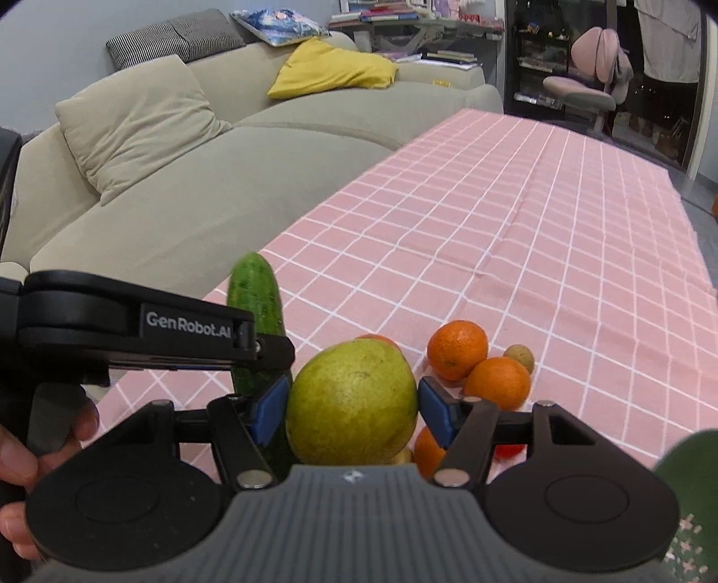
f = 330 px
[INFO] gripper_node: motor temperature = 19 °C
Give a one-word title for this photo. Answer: Fruit
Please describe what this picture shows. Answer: A black gripper holds a large round green-yellow fruit over a table with a pink checked cloth, with other produce nearby and a pale sofa behind.
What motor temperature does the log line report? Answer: 19 °C
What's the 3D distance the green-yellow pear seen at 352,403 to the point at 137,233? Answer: 21 inches
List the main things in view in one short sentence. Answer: There is a gripper, a big green-yellow fruit, a cucumber, small orange fruits, a checked tablecloth, a sofa, cushions and a pink chair.
